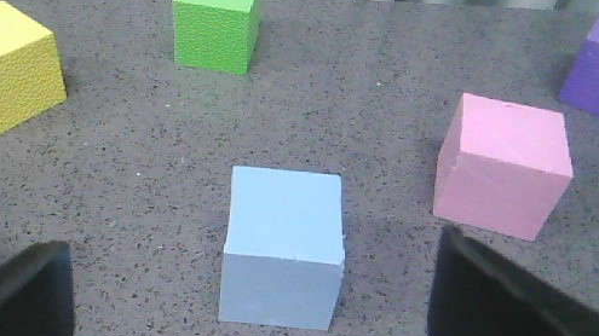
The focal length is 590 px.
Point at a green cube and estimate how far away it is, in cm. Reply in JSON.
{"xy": [217, 4], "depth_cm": 45.4}
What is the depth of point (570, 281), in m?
0.356
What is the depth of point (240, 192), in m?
0.311
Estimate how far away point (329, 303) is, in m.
0.305
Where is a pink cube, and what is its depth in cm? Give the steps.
Position in the image: (505, 169)
Endpoints: (489, 229), (521, 106)
Apparent size = √((521 - 489)² + (229 - 106)²) = 127 px
Actual size ≈ 8.1 cm
Distance from the camera = focal length × actual size / apparent size = 590 × 8.1 / 127 = 37.6 cm
